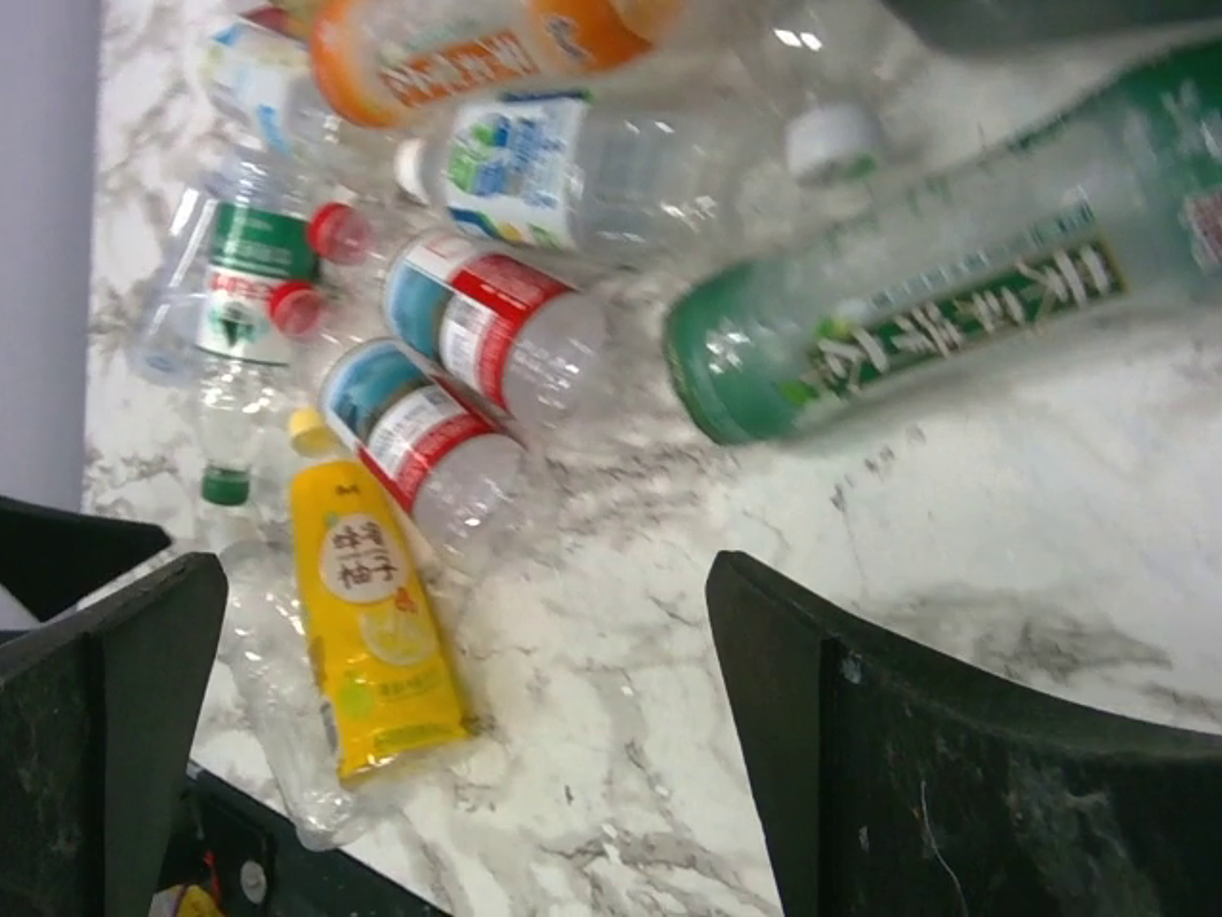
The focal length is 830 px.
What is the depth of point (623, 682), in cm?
38.1
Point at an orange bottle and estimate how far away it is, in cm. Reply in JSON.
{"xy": [405, 52], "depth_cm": 34.5}
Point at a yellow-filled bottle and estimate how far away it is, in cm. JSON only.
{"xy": [382, 673], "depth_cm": 40.8}
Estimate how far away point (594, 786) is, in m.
0.39
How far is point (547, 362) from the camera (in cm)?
33.6
